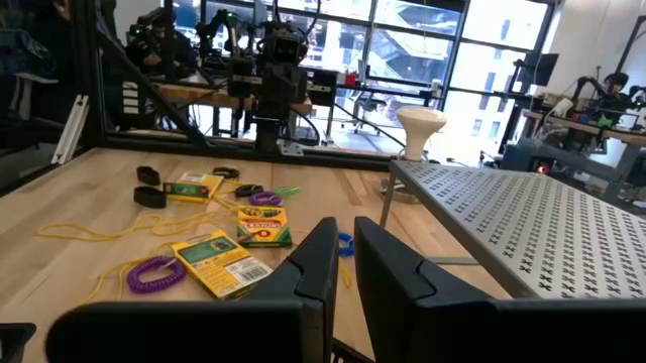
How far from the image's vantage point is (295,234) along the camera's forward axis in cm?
46.9

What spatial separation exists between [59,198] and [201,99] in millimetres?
1313

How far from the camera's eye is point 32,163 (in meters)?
0.564

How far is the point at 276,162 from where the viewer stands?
751 mm

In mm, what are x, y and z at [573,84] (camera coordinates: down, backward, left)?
(-1027, -3501, -2715)

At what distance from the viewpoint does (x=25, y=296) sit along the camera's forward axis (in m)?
0.298

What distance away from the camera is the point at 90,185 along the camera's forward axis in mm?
523

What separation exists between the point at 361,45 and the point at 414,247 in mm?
4200

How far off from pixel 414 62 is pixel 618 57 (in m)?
2.058

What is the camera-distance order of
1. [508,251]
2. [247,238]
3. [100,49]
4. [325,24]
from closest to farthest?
[508,251], [247,238], [100,49], [325,24]

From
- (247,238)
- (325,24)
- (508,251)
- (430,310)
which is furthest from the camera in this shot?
(325,24)

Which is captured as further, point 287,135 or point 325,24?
point 325,24

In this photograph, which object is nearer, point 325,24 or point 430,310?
point 430,310

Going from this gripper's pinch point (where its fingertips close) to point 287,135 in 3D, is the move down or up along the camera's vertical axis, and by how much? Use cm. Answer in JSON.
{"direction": "up", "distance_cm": 12.4}

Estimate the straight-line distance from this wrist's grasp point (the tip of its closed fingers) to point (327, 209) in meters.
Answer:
0.454

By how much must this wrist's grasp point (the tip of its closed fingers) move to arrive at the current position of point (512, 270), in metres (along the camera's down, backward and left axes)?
(0.037, -0.091, -0.106)

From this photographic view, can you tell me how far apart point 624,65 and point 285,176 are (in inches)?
156.94

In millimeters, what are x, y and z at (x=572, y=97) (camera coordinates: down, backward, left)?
(-805, -3180, -2456)

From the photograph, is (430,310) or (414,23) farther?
(414,23)

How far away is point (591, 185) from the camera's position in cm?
295.5

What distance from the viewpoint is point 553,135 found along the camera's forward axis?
326.0cm

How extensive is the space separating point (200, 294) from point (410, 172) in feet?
0.821

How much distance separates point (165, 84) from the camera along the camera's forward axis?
172.0 centimetres

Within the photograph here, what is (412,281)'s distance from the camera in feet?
0.216

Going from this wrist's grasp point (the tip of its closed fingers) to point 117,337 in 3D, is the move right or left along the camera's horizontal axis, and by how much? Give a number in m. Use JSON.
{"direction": "left", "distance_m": 0.032}

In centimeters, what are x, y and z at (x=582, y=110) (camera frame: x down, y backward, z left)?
(-65.1, -305.6, -245.5)

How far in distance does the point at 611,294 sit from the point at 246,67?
0.527 metres
